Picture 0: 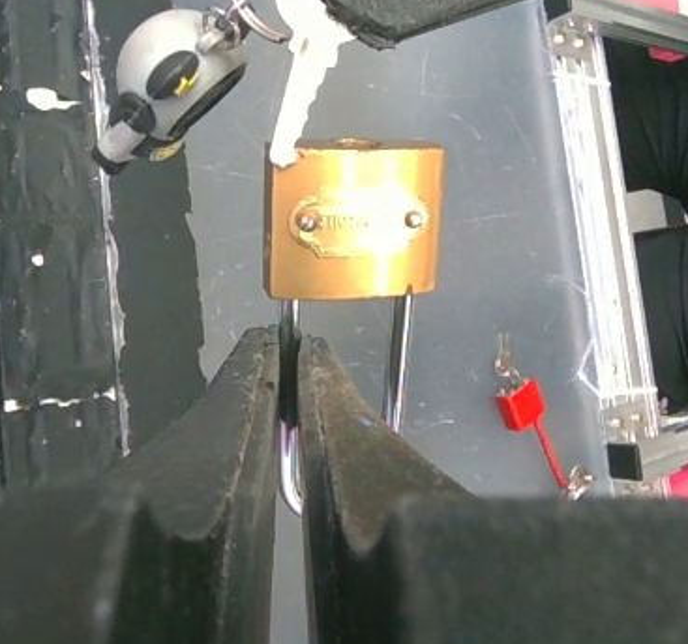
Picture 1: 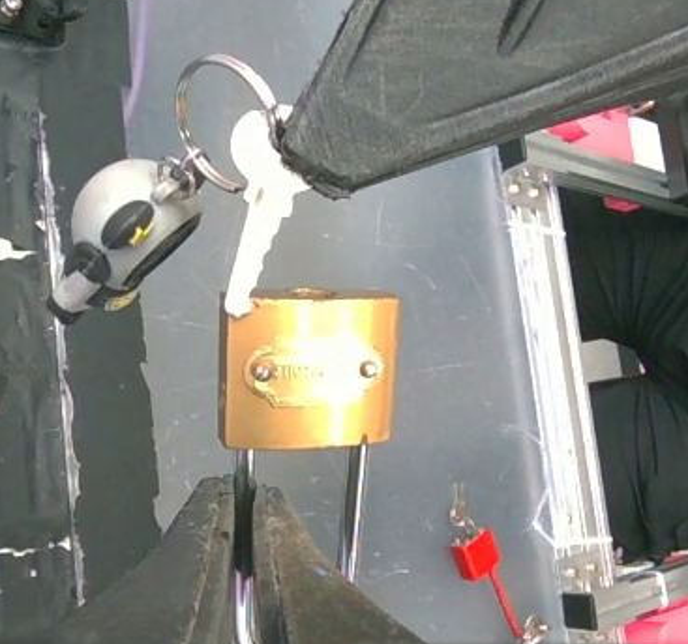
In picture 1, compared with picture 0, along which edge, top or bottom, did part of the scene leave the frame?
bottom
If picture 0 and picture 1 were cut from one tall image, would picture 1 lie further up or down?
up
